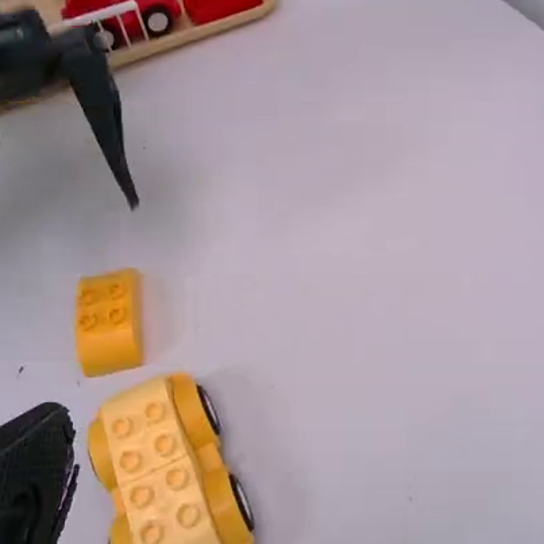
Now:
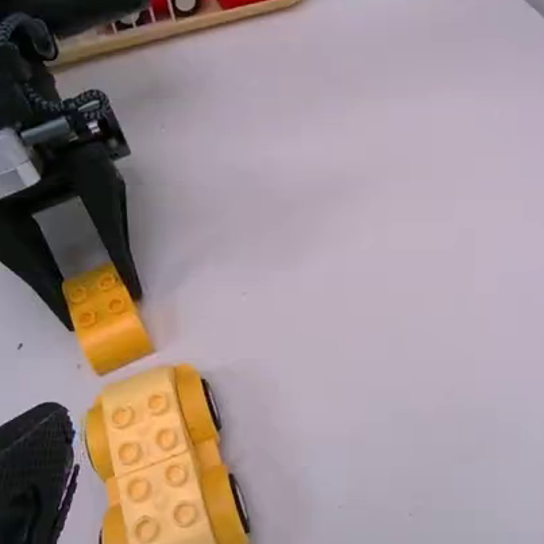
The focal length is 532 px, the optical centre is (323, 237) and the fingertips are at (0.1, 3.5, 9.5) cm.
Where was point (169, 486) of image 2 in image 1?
[171, 490]
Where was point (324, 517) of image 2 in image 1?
[326, 511]
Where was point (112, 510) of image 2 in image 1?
[119, 520]
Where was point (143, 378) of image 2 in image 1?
[140, 389]
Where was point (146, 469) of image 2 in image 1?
[148, 475]
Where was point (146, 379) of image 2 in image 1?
[143, 390]
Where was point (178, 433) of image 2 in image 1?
[177, 439]
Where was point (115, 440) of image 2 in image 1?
[116, 450]
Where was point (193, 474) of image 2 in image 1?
[194, 477]
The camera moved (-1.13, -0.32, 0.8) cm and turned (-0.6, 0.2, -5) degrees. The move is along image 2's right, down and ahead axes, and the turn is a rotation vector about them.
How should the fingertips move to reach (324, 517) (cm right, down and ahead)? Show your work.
Match in image 1: (326, 511)
Lens distortion: small
With the camera's turn undone = (326, 511) rotated by (0.6, -0.2, 5) degrees = (301, 503)
Parallax in x = 301 - 324 = -23 px
Pixels from centre = 301 - 323 = -22 px
Depth = (focal length × move right - pixels from centre × move ahead) / parallax = (532 × (-1.13) - (-22) × 0.8) / (-23) = (-601.16 - (-17.6)) / (-23) = -583.56 / (-23) = 25.4 cm
Right of the camera ≈ 0.1 cm
Down from the camera ≈ 13.6 cm
Offset = (right, down, depth) - fingertips = (0.1, 13.6, 25.4) - (0.1, 3.5, 9.5) = (0.0, 10.1, 15.9) cm
Would closing now pinch that exact spot? no
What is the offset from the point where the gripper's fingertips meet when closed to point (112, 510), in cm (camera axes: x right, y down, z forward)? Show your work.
Match in image 1: (119, 520)
Lens distortion: small
With the camera's turn undone = (119, 520) rotated by (0.6, -0.2, 5) degrees = (94, 494)
Parallax in x = 94 - 112 = -18 px
Pixels from centre = 94 - 323 = -229 px
Depth = (focal length × move right - pixels from centre × move ahead) / parallax = (532 × (-1.13) - (-229) × 0.8) / (-18) = (-601.16 - (-183.2)) / (-18) = -417.96 / (-18) = 23.2 cm
Right of the camera ≈ -9.3 cm
Down from the camera ≈ 12.1 cm
Offset = (right, down, depth) - fingertips = (-9.3, 12.1, 23.2) - (0.1, 3.5, 9.5) = (-9.4, 8.6, 13.7) cm
Would closing now pinch that exact spot? no
